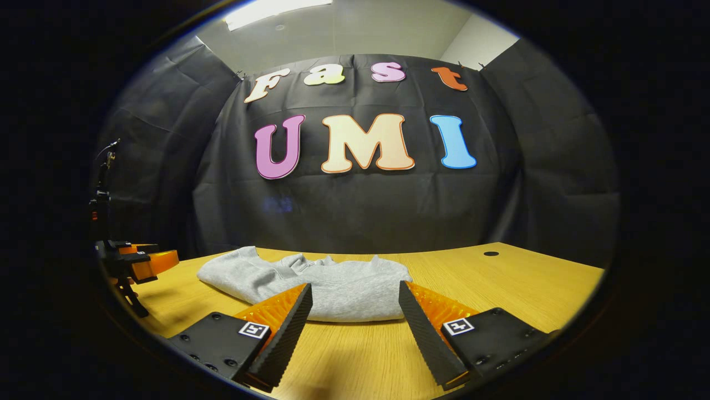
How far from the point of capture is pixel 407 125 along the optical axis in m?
0.673

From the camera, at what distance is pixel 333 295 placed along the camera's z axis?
261mm

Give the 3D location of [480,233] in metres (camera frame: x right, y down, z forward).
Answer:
(0.544, 0.140, 0.637)

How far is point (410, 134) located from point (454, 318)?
0.744 meters

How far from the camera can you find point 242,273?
304 millimetres

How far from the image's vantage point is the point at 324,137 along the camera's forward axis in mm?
694

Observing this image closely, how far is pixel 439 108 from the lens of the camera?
26.01 inches

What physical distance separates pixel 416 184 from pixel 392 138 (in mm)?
232

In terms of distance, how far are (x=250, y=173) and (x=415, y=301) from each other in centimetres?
86.6

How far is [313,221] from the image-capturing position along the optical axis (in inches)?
27.74

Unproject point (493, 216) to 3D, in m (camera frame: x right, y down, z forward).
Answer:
(0.627, 0.061, 0.631)

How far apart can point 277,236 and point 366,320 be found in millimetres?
627

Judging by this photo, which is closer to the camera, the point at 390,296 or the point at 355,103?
the point at 390,296

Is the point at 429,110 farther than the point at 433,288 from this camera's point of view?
Yes

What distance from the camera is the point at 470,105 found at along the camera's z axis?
2.101 feet

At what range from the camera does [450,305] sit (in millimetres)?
90

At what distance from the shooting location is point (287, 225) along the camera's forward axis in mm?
719

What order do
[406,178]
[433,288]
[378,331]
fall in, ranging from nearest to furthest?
[378,331] < [433,288] < [406,178]

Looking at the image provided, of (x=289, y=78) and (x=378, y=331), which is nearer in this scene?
(x=378, y=331)

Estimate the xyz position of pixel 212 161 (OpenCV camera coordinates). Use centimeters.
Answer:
(-79.3, -26.9, 70.7)

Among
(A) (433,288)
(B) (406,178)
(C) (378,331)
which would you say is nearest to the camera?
(C) (378,331)

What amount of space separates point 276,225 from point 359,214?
0.372m

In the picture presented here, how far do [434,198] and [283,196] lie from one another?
617 mm
